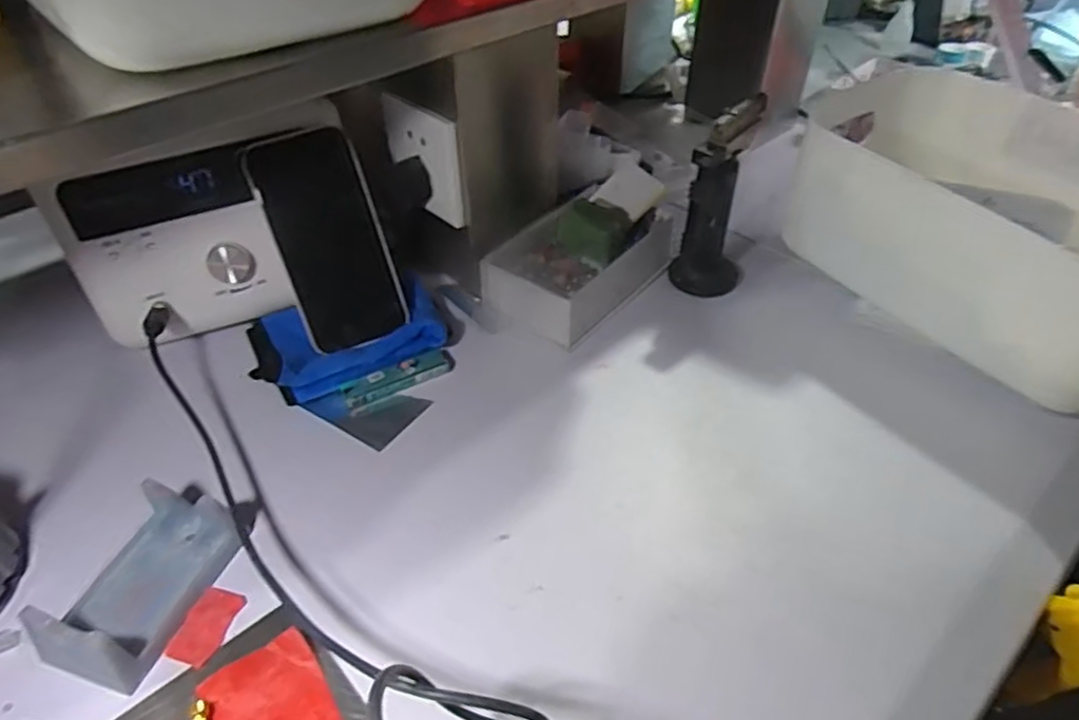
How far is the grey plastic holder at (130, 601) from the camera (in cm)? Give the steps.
Edges: (203, 494), (69, 674)
True span ≈ 12.5 cm
Span in the image = √((203 - 69)² + (674 - 494)²) = 224 px
Focal length ≈ 670 px
Depth = focal length · true span / span in the image = 670 · 12.5 / 224 = 37.4 cm
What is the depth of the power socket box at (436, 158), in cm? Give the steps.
Edges: (383, 94), (463, 227)
True span ≈ 12.3 cm
Span in the image = √((463 - 383)² + (227 - 94)²) = 155 px
Depth = focal length · true span / span in the image = 670 · 12.3 / 155 = 53.2 cm
